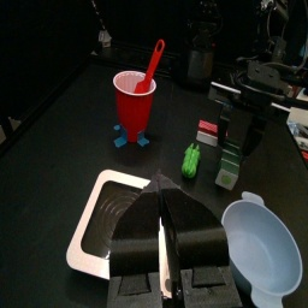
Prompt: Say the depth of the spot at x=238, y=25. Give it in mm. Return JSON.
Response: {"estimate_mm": 795}

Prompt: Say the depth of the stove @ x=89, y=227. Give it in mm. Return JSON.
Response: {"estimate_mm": 313}

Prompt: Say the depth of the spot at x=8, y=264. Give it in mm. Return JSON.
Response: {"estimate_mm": 293}

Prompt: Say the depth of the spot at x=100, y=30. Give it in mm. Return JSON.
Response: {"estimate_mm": 879}

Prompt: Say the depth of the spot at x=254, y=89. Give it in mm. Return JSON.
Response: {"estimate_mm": 312}

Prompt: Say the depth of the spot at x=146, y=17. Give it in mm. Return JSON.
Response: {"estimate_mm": 860}

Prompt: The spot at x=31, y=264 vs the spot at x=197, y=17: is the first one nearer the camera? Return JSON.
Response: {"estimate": true}

